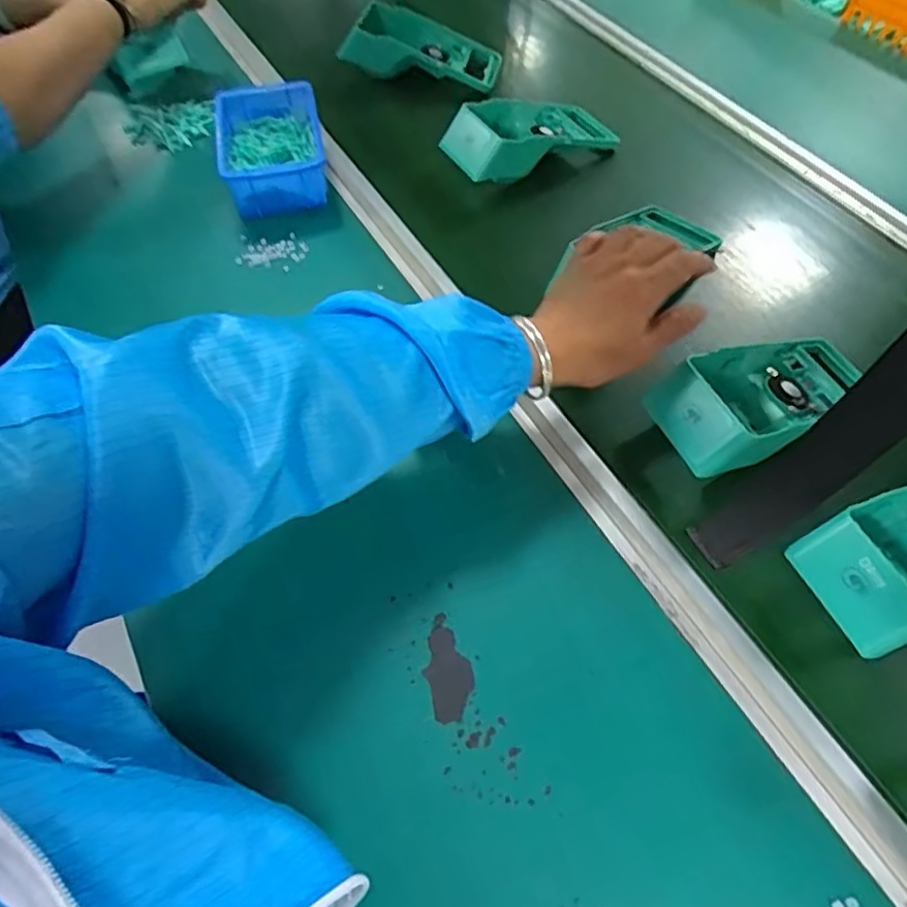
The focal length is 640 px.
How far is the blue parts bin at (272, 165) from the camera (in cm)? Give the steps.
Edges: (273, 85), (273, 216)
Real size ≈ 12.9 cm
Size in the image = 216 - 85 = 131 px
Depth = focal length · real size / size in the image = 640 · 12.9 / 131 = 63.0 cm
